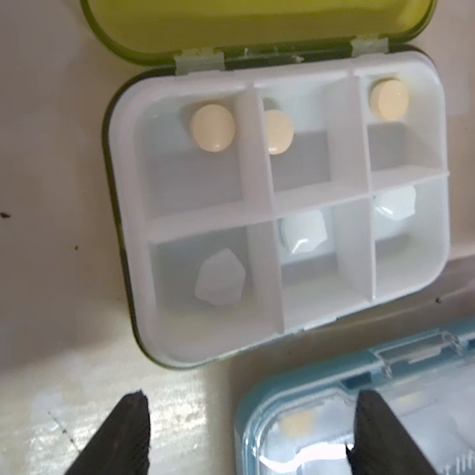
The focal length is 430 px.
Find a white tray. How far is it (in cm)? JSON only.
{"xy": [199, 202], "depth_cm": 11.5}
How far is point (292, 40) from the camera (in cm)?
12.0
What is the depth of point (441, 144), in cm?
12.8
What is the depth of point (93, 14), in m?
0.101
